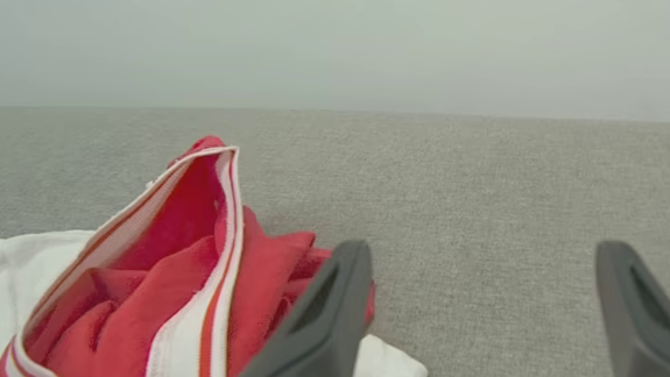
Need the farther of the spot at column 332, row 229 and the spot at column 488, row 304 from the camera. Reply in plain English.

The spot at column 332, row 229, I'd say.

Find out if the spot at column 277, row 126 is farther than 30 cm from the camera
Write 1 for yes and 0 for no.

1

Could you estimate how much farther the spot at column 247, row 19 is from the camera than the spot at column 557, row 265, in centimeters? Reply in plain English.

36.7 cm behind.

